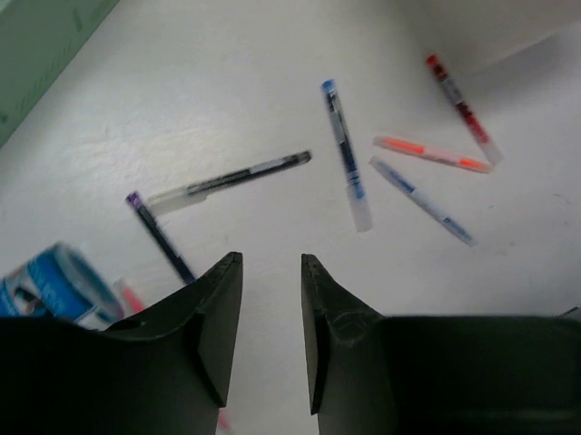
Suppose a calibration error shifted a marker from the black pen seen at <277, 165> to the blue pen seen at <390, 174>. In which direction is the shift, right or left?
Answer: right
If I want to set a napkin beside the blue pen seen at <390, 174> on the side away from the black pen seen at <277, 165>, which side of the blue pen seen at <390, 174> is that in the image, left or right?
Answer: right
